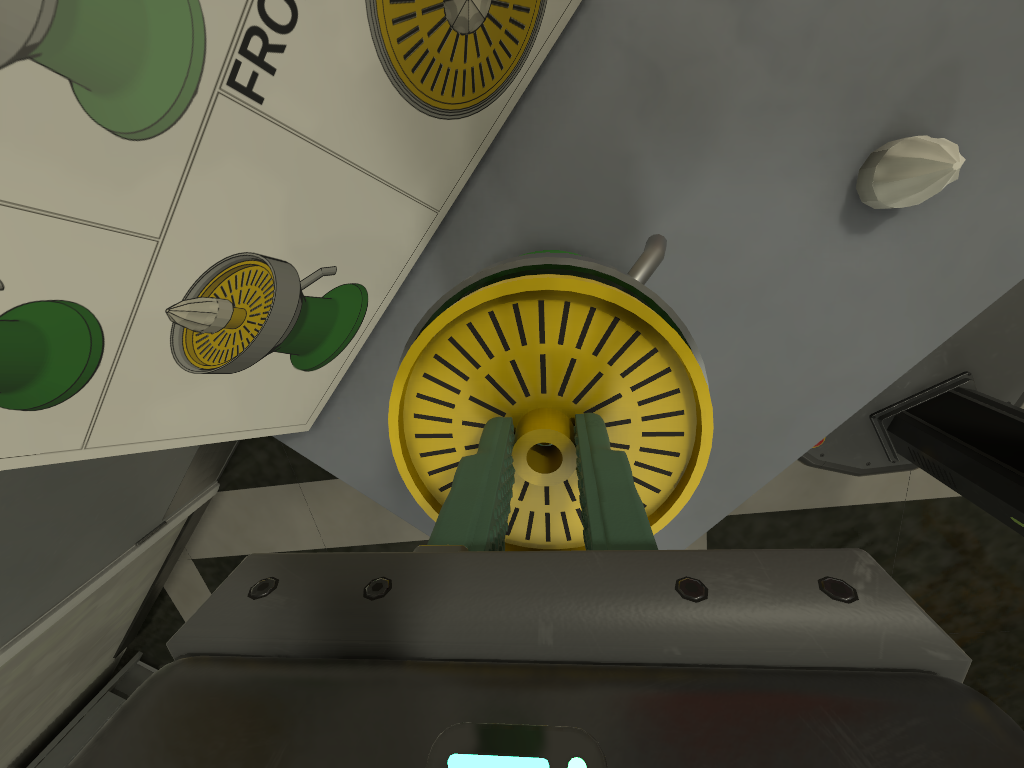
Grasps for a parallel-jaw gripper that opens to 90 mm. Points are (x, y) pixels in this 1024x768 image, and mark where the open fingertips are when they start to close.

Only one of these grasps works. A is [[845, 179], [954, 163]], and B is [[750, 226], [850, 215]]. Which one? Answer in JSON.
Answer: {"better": "A", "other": "misses"}

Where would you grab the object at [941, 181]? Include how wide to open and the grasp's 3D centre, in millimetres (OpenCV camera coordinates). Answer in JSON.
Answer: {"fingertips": [[886, 236], [914, 103]], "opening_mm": 69, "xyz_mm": [224, -122, 237]}

